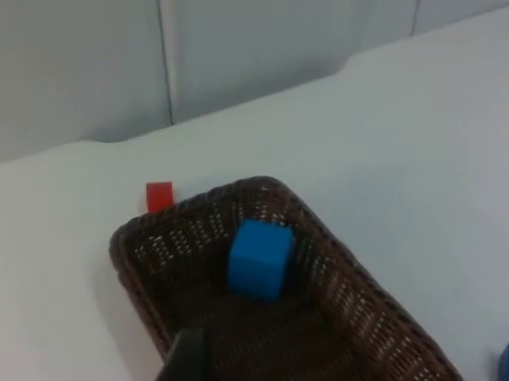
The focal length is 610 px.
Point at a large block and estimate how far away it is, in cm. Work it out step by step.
Position in the image: (259, 258)
Edges: (248, 295), (270, 223)
Size in pixels = √((270 − 248)² + (295 − 223)²) = 75 px
Physical size ≈ 7.2 cm
Distance from the camera = focal length × physical size / size in pixels = 610 × 7.2 / 75 = 58.6 cm
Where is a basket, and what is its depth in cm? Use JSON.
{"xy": [133, 271], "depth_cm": 53.7}
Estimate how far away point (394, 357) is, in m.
0.500
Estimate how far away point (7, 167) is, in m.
0.761
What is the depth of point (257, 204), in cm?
62.5
